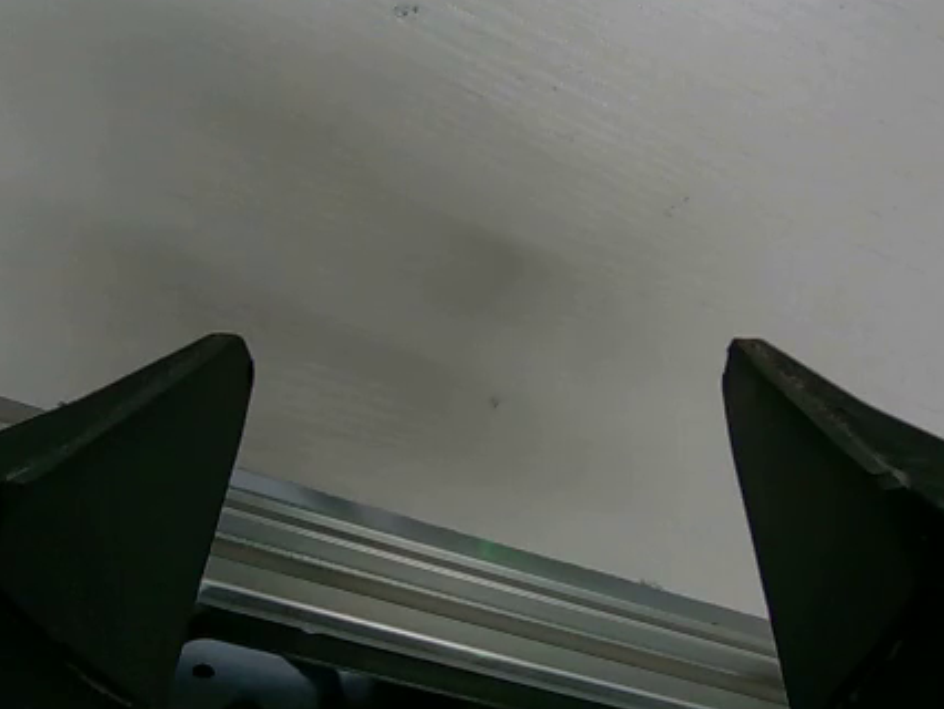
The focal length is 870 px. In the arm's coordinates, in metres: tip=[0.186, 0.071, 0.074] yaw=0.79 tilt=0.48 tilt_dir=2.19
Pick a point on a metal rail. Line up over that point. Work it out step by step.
Metal rail: pixel (304, 559)
Going straight down, the gripper lands at: (468, 215)
Gap right in the image ≈ -0.051 m
Gap up in the image ≈ -0.109 m
Image right, in the arm's axes = (cos(yaw), sin(yaw)) = (cos(0.79), sin(0.79)) = (0.704, 0.710)
Image up, in the arm's axes = (-sin(yaw), cos(yaw)) = (-0.710, 0.704)
Move = gap right × image right + gap up × image up = -0.051 × (0.704, 0.710) + (-0.109) × (-0.710, 0.704) = (0.041, -0.113) m
Goal = tip + move = (0.186, 0.071) + (0.041, -0.113) = (0.227, -0.042) m
Distance to move = √(0.041² + (-0.113)²) = 0.120 m
Lined up before the move (within 0.02 m)? 0.120 ≥ 0.02, so no
